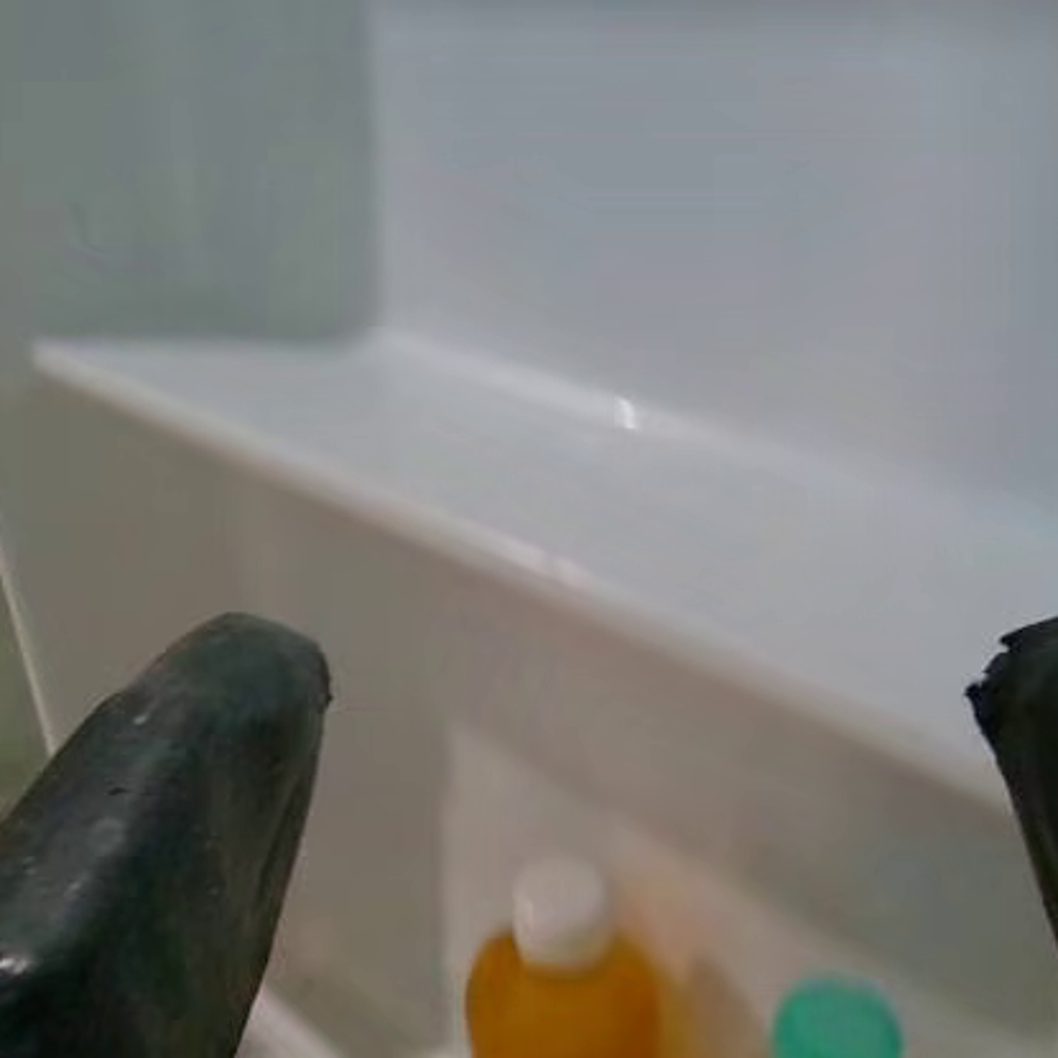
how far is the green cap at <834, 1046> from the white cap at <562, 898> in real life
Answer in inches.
Somewhere around 3.8 inches.
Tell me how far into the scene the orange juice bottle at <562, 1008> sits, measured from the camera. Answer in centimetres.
Its depth is about 31.0 centimetres.
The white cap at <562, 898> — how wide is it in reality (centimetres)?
Close to 3.0 centimetres.
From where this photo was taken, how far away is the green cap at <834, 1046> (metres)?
Around 0.231 metres.
